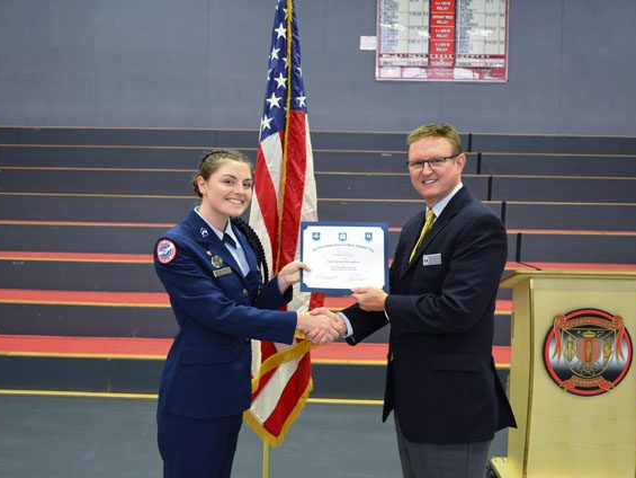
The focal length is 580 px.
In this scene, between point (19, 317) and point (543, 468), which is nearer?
point (543, 468)

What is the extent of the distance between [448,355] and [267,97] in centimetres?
125

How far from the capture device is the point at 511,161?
5.57 meters

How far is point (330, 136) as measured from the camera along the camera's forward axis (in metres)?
6.10

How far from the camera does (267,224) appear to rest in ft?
7.14

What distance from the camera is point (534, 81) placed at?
6547mm

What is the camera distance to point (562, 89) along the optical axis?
656cm

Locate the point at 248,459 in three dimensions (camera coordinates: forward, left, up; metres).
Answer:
(2.59, 0.31, -0.98)

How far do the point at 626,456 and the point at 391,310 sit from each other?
1.33 m

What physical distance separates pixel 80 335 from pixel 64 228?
1087 mm

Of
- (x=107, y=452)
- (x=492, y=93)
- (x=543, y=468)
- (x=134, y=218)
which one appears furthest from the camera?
(x=492, y=93)

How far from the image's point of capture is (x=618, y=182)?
5.15 metres

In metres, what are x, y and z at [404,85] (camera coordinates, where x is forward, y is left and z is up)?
(6.56, -0.97, 1.72)

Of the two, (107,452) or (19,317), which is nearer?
(107,452)

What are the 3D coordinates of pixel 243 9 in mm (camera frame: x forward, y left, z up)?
(6525, 832, 2565)

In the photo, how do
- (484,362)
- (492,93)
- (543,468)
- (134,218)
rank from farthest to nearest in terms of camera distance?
(492,93), (134,218), (543,468), (484,362)

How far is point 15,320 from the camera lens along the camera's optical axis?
147 inches

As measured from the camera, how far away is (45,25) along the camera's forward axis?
6521 millimetres

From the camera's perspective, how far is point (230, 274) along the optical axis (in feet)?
5.20

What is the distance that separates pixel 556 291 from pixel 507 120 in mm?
4815

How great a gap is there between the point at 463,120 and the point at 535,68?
97cm

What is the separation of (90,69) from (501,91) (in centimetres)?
463

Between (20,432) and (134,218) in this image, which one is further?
(134,218)
